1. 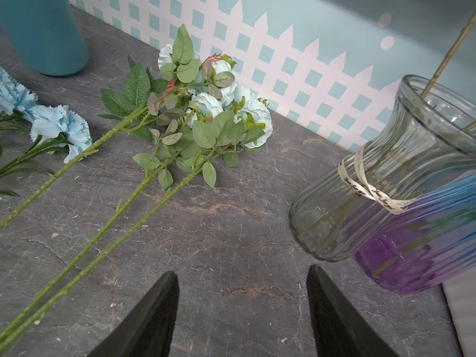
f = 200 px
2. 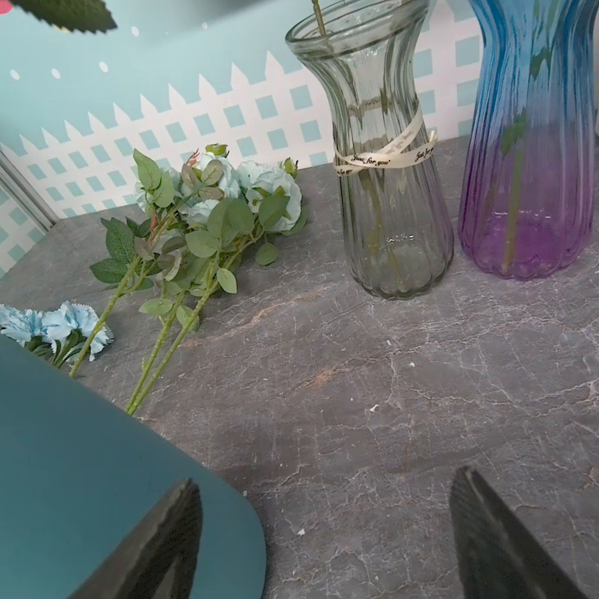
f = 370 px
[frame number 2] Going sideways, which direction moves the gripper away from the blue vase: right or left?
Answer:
left
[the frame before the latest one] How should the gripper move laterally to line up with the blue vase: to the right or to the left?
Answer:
left
